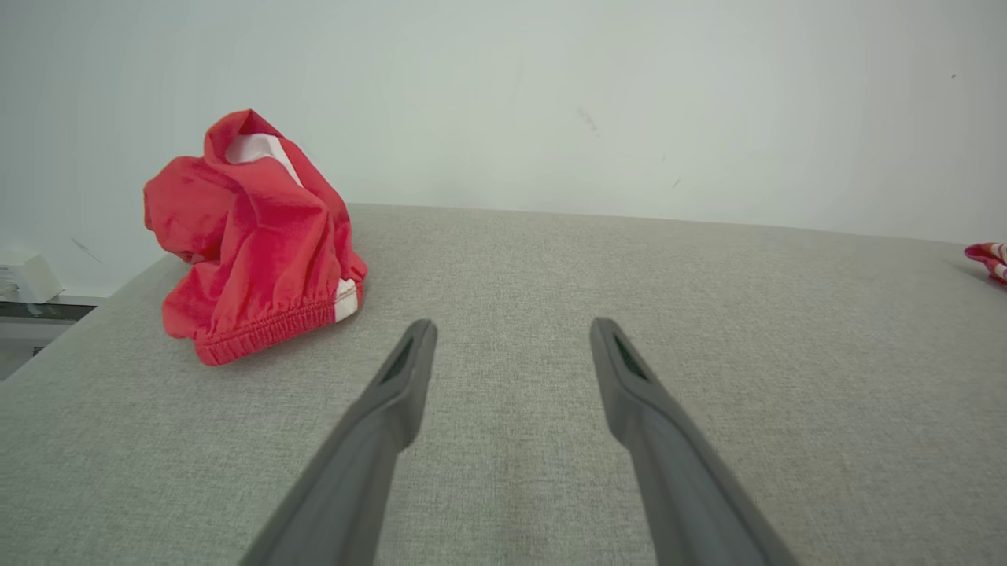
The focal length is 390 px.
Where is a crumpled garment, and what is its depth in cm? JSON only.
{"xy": [252, 244], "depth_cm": 23.3}
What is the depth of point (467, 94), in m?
0.56
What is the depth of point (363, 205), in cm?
44.5
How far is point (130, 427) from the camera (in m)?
0.19
